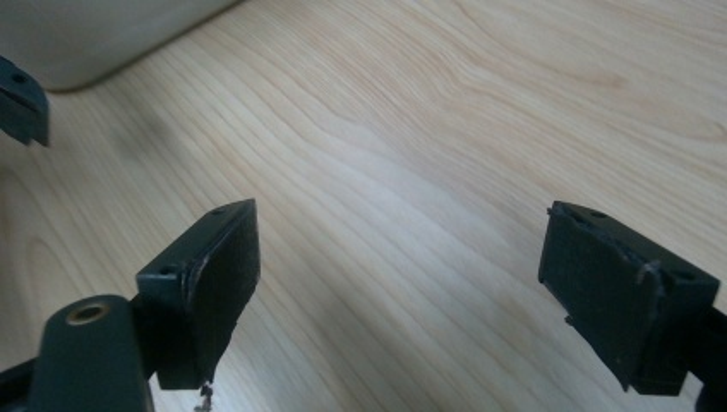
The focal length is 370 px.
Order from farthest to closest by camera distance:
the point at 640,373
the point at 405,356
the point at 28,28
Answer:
the point at 28,28, the point at 405,356, the point at 640,373

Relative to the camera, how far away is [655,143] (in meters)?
0.14

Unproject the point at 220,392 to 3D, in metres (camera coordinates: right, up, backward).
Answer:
(-0.044, -0.057, -0.114)

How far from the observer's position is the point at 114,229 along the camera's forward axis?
0.15m

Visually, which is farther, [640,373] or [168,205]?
[168,205]

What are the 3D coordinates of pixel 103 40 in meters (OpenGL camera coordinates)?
(-0.127, 0.081, -0.182)

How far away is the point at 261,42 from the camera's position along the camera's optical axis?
19.8cm

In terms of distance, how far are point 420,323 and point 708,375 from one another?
0.228 feet

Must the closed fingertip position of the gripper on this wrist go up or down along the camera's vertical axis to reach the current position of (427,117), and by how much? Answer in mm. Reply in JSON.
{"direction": "up", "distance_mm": 44}

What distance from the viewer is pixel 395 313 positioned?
0.394 ft

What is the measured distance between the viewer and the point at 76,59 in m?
0.18

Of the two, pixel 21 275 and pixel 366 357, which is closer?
pixel 366 357

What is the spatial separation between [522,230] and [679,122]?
83 mm

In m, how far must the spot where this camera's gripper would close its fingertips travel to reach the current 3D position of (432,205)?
0.03

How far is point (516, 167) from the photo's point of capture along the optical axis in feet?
0.47

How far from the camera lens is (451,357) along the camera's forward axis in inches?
4.40

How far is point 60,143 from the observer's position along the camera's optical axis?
0.17 metres

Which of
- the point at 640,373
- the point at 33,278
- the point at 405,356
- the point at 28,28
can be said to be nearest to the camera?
the point at 640,373

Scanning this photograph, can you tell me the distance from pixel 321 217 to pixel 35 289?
110mm

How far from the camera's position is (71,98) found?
0.19 metres

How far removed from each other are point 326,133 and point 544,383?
12.0cm

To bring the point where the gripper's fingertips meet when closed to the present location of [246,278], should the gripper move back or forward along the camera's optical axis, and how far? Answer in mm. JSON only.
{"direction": "back", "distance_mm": 27}

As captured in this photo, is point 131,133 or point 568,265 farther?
point 131,133

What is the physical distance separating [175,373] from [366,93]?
137mm

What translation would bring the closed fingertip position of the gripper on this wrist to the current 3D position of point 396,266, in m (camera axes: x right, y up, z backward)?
(0.003, -0.014, -0.016)

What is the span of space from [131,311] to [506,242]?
11.1 centimetres

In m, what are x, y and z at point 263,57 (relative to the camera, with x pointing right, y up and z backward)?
(-0.051, 0.076, -0.191)
